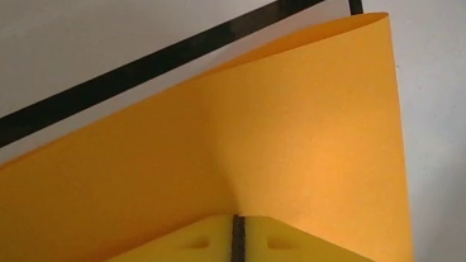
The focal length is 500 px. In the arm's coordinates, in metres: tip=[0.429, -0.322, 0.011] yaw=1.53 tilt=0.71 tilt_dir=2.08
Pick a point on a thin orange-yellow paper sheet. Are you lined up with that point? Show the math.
Thin orange-yellow paper sheet: pixel (285, 133)
Spot straight below the gripper: (233, 236)
Gap right in the picture ≈ 0.010 m
Gap up in the picture ≈ 0.018 m
Picture right, in the arm's axes = (cos(yaw), sin(yaw)) = (cos(1.53), sin(1.53)) = (0.041, 0.999)
Picture up, in the arm's axes = (-sin(yaw), cos(yaw)) = (-0.999, 0.041)
Move = gap right × picture right + gap up × picture up = 0.010 × (0.041, 0.999) + 0.018 × (-0.999, 0.041) = (-0.018, 0.011) m
Target = tip + move = (0.429, -0.322) + (-0.018, 0.011) = (0.411, -0.311) m
Length of the move = √((-0.018)² + 0.011²) = 0.021 m
Lined up (within 0.02 m)? 0.021 ≥ 0.02, so no
